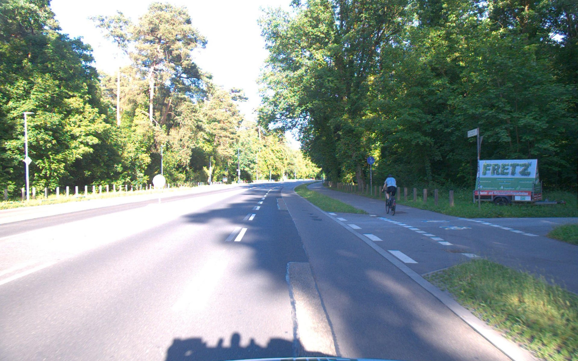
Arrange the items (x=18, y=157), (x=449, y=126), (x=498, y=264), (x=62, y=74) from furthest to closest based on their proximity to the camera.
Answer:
(x=62, y=74) → (x=18, y=157) → (x=449, y=126) → (x=498, y=264)

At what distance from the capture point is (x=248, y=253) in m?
9.91

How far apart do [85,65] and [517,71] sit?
36.5m

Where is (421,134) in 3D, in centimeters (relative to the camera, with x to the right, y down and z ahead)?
(799, -259, 3030)

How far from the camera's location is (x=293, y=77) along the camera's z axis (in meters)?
43.4

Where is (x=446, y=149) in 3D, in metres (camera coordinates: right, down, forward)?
(9.44, -1.69, 30.05)

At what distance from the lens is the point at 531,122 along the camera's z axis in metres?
22.0

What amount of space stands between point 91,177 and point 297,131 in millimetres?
28223

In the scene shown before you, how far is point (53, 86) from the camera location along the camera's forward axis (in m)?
34.7

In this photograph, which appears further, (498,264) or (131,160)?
(131,160)

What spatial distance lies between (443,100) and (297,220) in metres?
15.0

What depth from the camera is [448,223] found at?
635 inches

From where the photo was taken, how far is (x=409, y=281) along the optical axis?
7.35 metres

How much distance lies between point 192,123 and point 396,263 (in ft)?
202

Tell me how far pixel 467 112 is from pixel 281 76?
972 inches

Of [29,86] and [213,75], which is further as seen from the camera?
[213,75]

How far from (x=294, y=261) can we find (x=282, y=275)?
1.47 metres

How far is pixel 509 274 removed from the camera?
7.04 meters

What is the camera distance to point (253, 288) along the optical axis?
6895mm

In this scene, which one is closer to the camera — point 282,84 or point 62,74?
point 62,74

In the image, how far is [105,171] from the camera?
45028 millimetres

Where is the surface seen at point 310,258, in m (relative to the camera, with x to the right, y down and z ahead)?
(0.33, 1.50, 9.44)

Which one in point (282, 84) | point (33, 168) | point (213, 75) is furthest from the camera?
point (213, 75)
